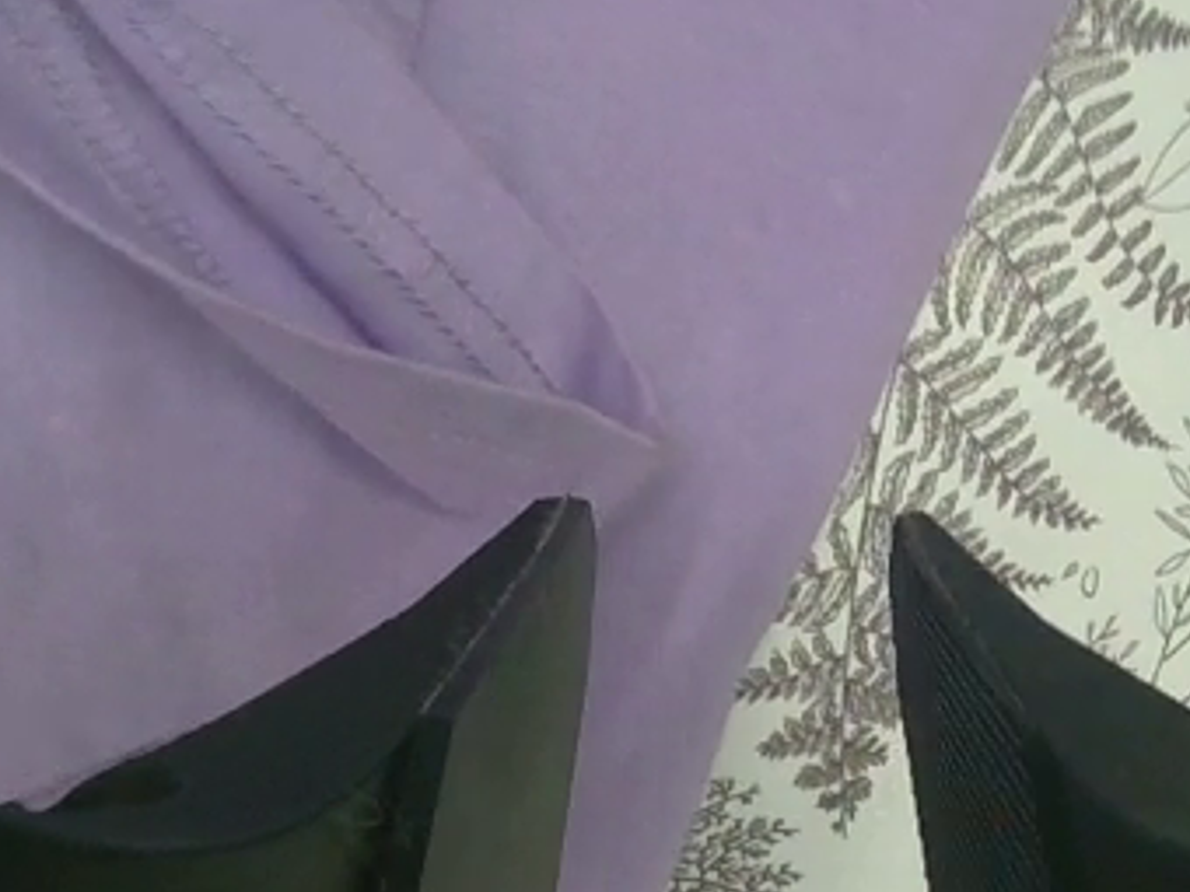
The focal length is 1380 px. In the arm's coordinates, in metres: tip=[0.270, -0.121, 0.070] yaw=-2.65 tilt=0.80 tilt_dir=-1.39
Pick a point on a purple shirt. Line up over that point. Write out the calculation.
Purple shirt: pixel (344, 36)
Where the gripper would land: (652, 476)
Error right in the picture ≈ -0.037 m
Error up in the picture ≈ 0.056 m
Picture right, in the arm's axes = (cos(yaw), sin(yaw)) = (cos(-2.65), sin(-2.65)) = (-0.882, -0.472)
Picture up, in the arm's axes = (-sin(yaw), cos(yaw)) = (0.472, -0.882)
Move = error right × picture right + error up × picture up = -0.037 × (-0.882, -0.472) + 0.056 × (0.472, -0.882) = (0.059, -0.032) m
Target = tip + move = (0.270, -0.121) + (0.059, -0.032) = (0.329, -0.153) m
Length of the move = √(0.059² + (-0.032)²) = 0.067 m
Lined up before the move (within 0.02 m)? 0.067 ≥ 0.02, so no
